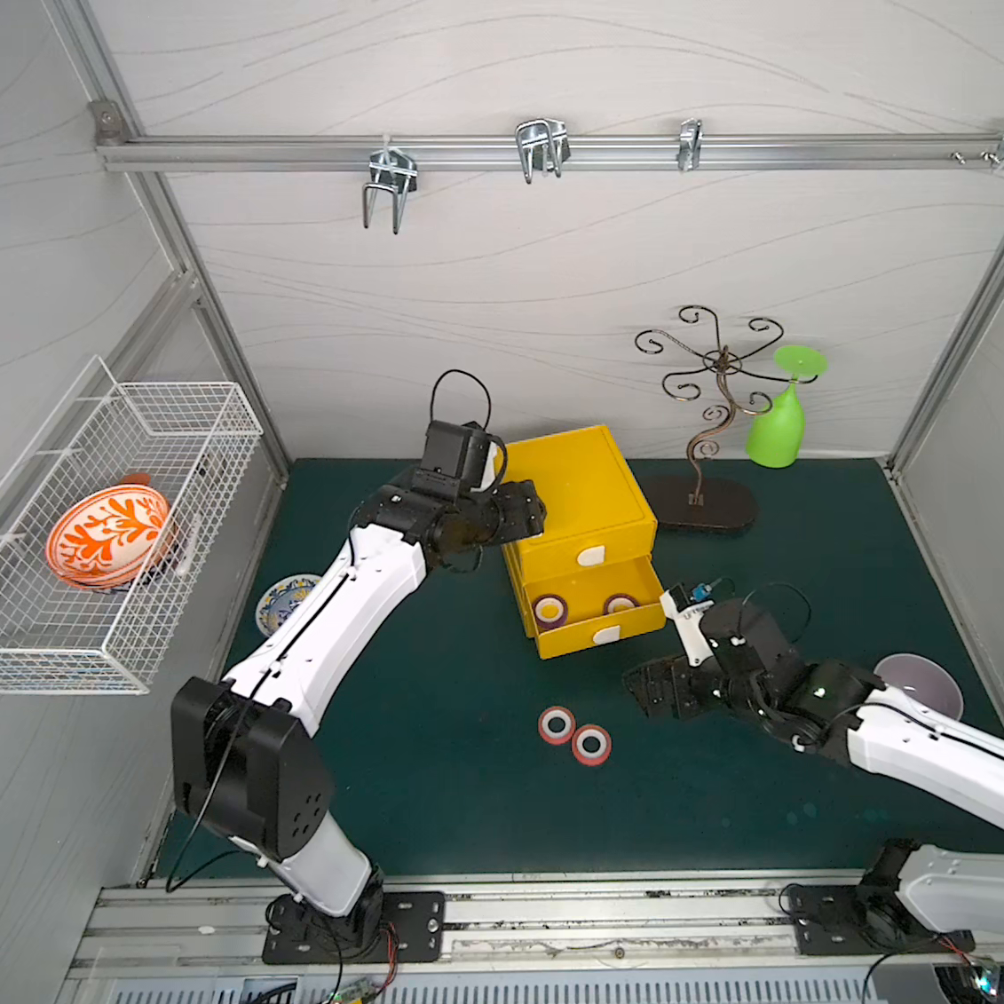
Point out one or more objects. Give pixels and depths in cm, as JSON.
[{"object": "bronze scroll metal stand", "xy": [692, 500], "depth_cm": 115.4}, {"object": "green plastic wine glass", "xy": [774, 436], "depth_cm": 97.5}, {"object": "aluminium base rail", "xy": [492, 929], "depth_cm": 76.1}, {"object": "orange white patterned bowl", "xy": [108, 537], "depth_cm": 68.3}, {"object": "white wire basket", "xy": [85, 563], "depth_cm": 65.7}]
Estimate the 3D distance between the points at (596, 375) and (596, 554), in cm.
40.4
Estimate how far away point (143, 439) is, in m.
0.815
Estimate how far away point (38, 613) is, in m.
0.653
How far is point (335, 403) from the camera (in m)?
1.150
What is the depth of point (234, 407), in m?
0.782
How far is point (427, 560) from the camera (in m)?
0.581
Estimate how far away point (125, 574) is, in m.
0.620
